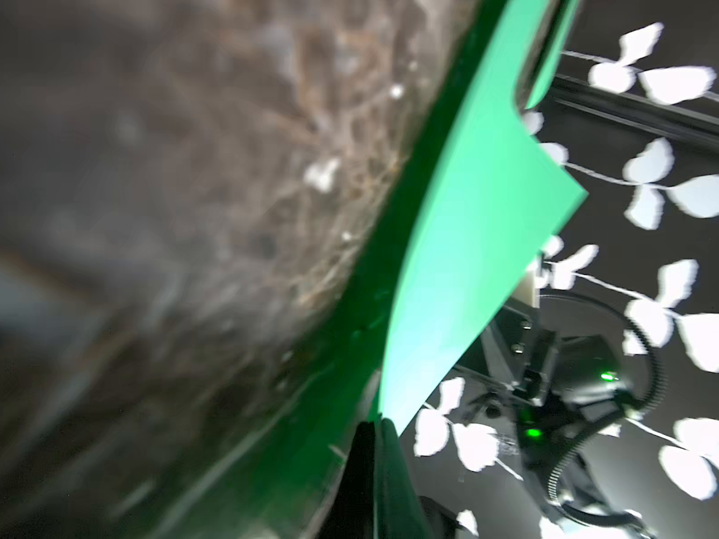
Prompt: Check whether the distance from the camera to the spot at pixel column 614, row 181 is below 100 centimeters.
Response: Yes.

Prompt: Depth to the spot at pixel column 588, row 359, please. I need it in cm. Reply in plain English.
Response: From where the picture was taken, the spot at pixel column 588, row 359 is about 27.1 centimeters away.

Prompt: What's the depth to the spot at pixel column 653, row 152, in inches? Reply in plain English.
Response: The spot at pixel column 653, row 152 sits 22.9 inches from the camera.

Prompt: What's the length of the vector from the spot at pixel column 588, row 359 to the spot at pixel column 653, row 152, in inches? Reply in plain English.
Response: Measured in 3D, the distance from the spot at pixel column 588, row 359 to the spot at pixel column 653, row 152 is 22.7 inches.

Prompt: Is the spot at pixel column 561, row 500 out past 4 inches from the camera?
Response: Yes.

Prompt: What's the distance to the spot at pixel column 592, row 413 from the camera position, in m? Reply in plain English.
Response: The depth of the spot at pixel column 592, row 413 is 0.275 meters.

